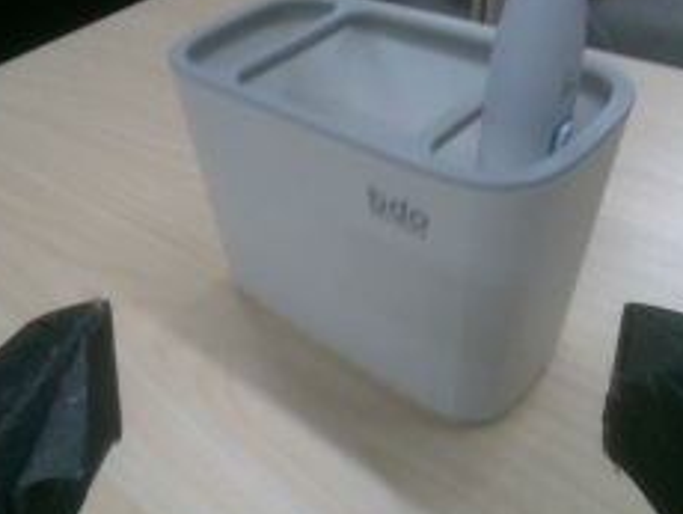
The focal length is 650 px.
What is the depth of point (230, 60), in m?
0.242
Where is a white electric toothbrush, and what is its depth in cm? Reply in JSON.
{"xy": [541, 34], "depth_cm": 15.2}
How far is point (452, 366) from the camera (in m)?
0.209
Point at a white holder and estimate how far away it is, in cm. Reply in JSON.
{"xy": [411, 257], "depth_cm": 18.6}
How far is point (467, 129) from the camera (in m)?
0.188
